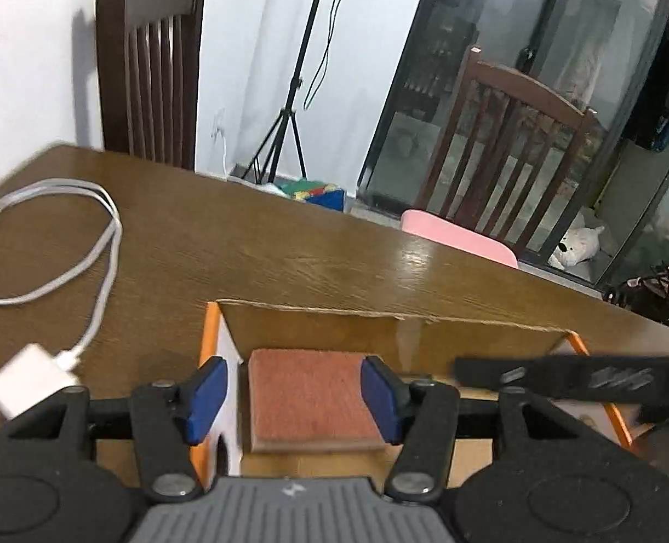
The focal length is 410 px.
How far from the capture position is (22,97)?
1.163ft

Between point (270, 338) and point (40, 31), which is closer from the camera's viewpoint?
point (270, 338)

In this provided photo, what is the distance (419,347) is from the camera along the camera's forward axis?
12.35 inches

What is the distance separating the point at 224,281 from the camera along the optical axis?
0.36 m

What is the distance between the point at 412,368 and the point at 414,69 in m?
1.64

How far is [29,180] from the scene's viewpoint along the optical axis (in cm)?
37.9

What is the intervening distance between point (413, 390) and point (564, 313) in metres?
0.48

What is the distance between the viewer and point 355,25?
141.3 cm

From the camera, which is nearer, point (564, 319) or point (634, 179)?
point (564, 319)

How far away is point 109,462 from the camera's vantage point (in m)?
0.21

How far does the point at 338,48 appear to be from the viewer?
1475 mm

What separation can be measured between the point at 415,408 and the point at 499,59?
1.91 m

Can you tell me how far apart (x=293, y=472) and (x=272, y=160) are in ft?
5.04

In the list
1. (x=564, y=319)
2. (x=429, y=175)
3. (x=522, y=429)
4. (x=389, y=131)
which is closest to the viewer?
(x=522, y=429)

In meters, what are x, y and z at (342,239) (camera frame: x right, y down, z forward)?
(0.009, -0.036, 0.461)

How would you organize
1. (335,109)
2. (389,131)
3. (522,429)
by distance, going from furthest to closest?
(389,131)
(335,109)
(522,429)

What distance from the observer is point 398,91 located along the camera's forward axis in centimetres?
162.7

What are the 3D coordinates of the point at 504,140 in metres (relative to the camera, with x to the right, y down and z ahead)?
(0.576, -0.429, 1.233)

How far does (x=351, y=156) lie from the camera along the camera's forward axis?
5.914 feet

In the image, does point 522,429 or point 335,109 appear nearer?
point 522,429

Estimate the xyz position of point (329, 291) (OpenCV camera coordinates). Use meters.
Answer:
(-0.005, 0.019, 0.389)

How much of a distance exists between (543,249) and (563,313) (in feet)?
5.90

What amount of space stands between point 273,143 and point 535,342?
55.59 inches
